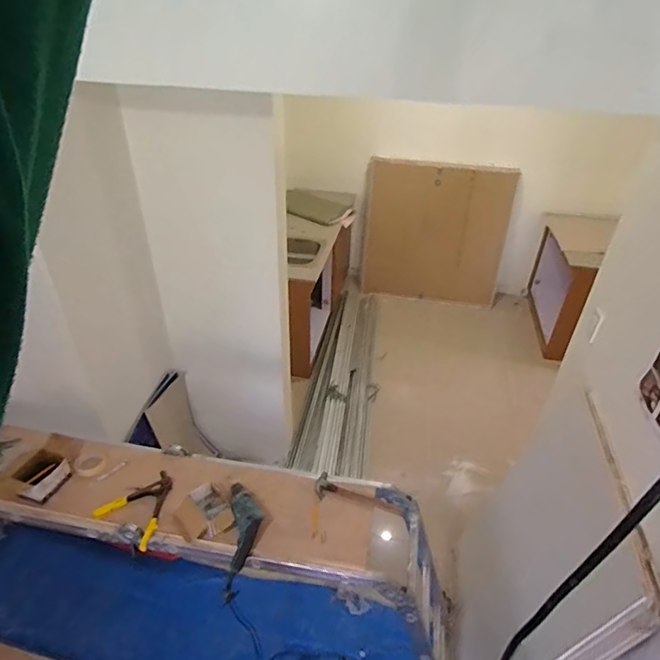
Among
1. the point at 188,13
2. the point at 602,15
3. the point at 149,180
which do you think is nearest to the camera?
the point at 602,15

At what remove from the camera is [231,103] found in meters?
1.829

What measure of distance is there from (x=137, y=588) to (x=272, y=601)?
0.693m

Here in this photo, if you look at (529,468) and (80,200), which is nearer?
(80,200)

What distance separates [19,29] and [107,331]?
2.005m

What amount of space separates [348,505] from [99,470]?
35.06 inches

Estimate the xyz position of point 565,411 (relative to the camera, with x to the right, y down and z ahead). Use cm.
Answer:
(101.0, 34.8, 205.3)

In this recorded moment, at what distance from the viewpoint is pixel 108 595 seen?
2.359 meters

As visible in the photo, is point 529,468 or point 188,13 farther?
point 529,468

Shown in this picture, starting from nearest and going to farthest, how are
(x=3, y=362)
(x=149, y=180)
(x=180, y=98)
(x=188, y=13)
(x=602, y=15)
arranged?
1. (x=3, y=362)
2. (x=602, y=15)
3. (x=188, y=13)
4. (x=180, y=98)
5. (x=149, y=180)

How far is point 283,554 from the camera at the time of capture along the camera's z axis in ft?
5.024

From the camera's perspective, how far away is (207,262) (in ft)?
7.856

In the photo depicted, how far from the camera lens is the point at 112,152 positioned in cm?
180.6

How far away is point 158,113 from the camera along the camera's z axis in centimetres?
183.6

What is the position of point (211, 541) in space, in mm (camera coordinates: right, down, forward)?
(-381, 680, 1540)

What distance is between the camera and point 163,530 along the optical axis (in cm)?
156.7

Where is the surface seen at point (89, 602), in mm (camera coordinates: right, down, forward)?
(-1172, 1327, 2334)

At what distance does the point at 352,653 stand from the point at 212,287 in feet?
6.052

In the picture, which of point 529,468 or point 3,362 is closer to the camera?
point 3,362

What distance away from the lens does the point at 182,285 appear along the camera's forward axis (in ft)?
7.948

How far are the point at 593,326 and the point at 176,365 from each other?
1994 mm

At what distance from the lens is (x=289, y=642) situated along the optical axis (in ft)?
7.151

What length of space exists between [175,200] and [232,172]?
0.303 meters
